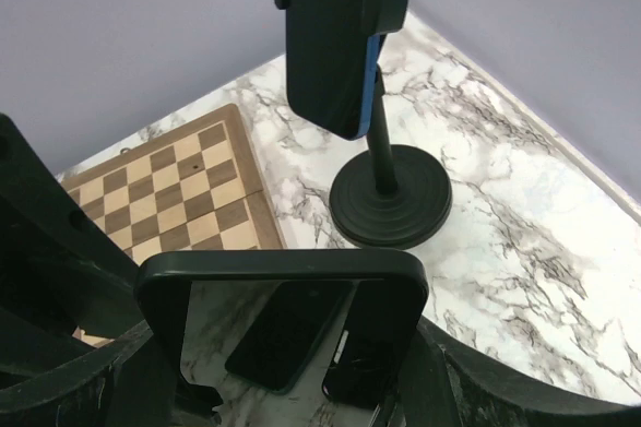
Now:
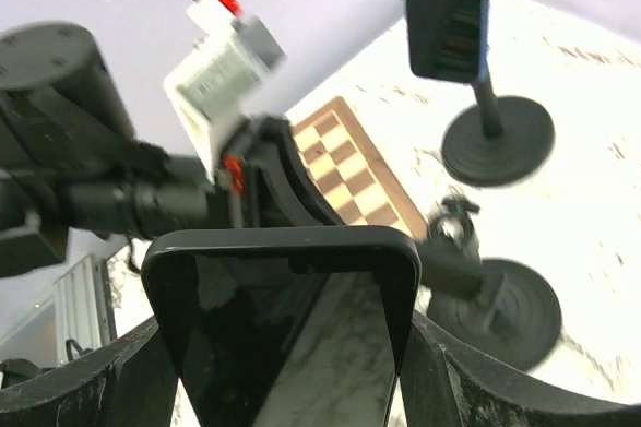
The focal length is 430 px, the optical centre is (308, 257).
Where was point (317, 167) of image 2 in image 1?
[189, 186]
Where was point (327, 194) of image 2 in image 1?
[191, 222]
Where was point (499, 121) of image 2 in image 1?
[394, 175]
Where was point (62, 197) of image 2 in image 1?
moved
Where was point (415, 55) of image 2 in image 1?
[292, 84]
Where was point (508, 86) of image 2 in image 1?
[414, 134]
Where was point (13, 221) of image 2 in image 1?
moved
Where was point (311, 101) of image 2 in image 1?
[206, 102]
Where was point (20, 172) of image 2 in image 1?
moved
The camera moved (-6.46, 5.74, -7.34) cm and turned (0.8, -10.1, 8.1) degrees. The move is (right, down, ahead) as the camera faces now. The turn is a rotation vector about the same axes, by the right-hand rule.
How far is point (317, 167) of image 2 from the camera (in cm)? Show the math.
Match in image 1: (189, 186)
Lens distortion: small
Corrected for the turn = (189, 186) rotated by (-0.8, 10.1, -8.1) degrees = (260, 206)
Shift in x = 260 - 317 = -57 px
Pixels from centre = 260 - 308 = -48 px
Depth = (focal length · move right - pixels from centre · move ahead) / shift = (430 · (-6.46) - (-48) · (-7.34)) / (-57) = (-2777.8 - 352.32) / (-57) = -3130.12 / (-57) = 54.9 cm
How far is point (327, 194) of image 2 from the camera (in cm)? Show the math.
Match in image 1: (191, 222)
Lens distortion: small
Corrected for the turn = (191, 222) rotated by (-0.8, 10.1, -8.1) degrees = (266, 240)
Shift in x = 266 - 327 = -61 px
Pixels from centre = 266 - 308 = -42 px
Depth = (focal length · move right - pixels from centre · move ahead) / shift = (430 · (-6.46) - (-42) · (-7.34)) / (-61) = (-2777.8 - 308.28) / (-61) = -3086.08 / (-61) = 50.6 cm
